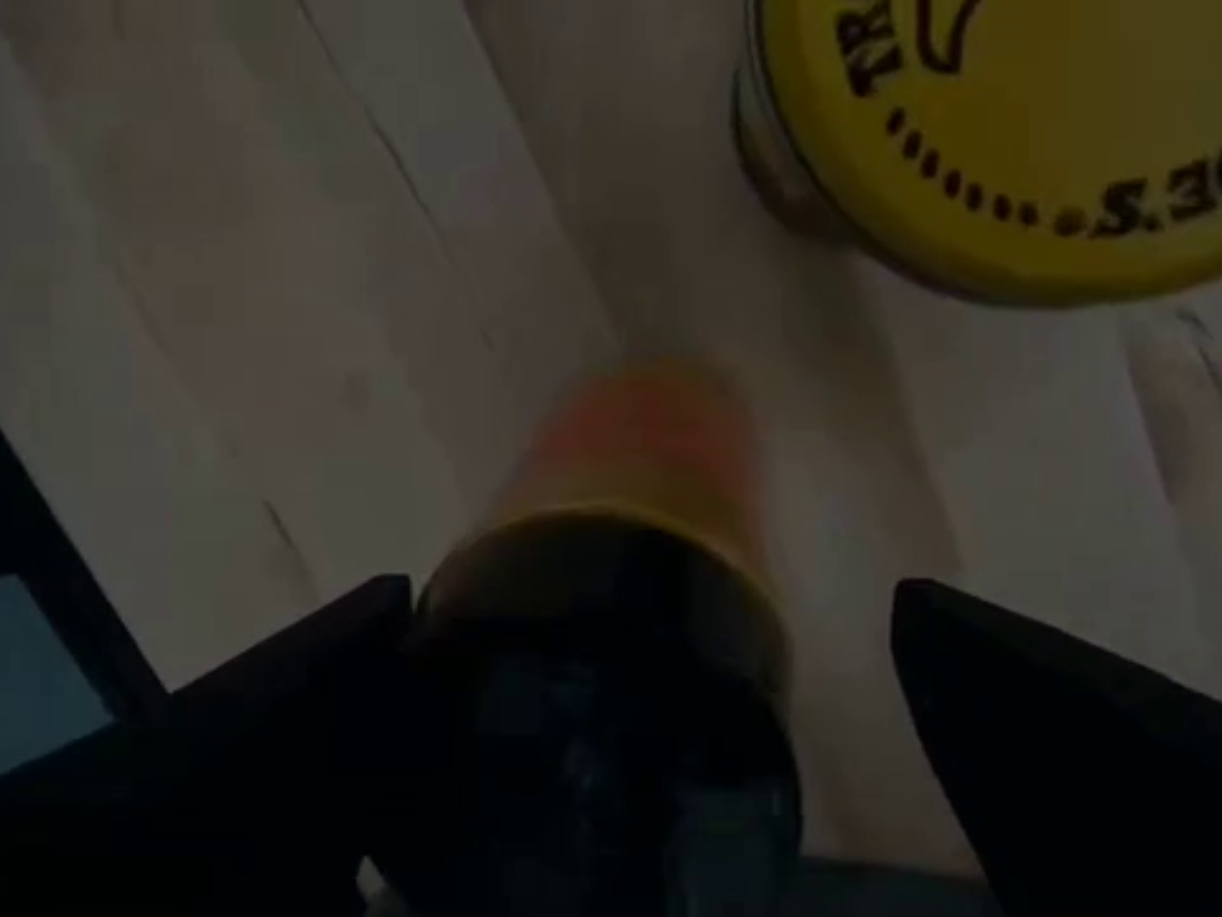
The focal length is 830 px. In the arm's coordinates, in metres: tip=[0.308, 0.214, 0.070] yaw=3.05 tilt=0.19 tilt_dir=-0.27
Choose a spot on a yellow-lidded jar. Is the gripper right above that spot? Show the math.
Yellow-lidded jar: at (1065, 115)
Spot straight below the gripper: (667, 604)
Offset right in the picture ≈ 0.029 m
Offset up in the picture ≈ 0.057 m
Picture right, in the arm's axes = (cos(yaw), sin(yaw)) = (cos(3.05), sin(3.05)) = (-0.996, 0.091)
Picture up, in the arm's axes = (-sin(yaw), cos(yaw)) = (-0.091, -0.996)
Move = offset right × picture right + offset up × picture up = 0.029 × (-0.996, 0.091) + 0.057 × (-0.091, -0.996) = (-0.034, -0.054) m
New position = tip + move = (0.308, 0.214) + (-0.034, -0.054) = (0.274, 0.160) m
Length of the move = √((-0.034)² + (-0.054)²) = 0.064 m
Lined up (within 0.02 m)? 0.064 ≥ 0.02, so no
